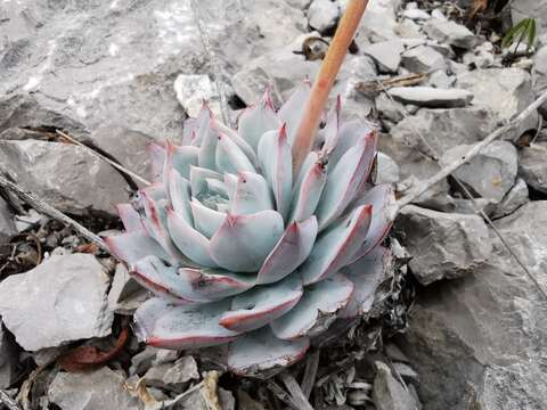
Between the outer leaf at x=181, y=325 and point x=500, y=303, the one closer to the camera is the outer leaf at x=181, y=325.
Between the echeveria rosette and the gray rock at x=443, y=129, the one closer to the camera is the echeveria rosette.
Between the small green plant at x=521, y=34 and the white rock chip at x=442, y=243, the one closer to the camera is the white rock chip.
Between point x=163, y=47 and the thin dried branch at x=104, y=158, the one closer to the camera is the thin dried branch at x=104, y=158.
The estimated depth of point x=131, y=122 from the camera is 47.2 cm.
Along the camera's viewing axis, point x=279, y=83 is 48.8 cm out.
Straight-line distance, point x=131, y=122 to point x=500, y=303: 23.3 cm.
The real-world distance between the outer leaf at x=181, y=325 and the thin dried branch at x=104, y=158 is approximately 14.3 cm.
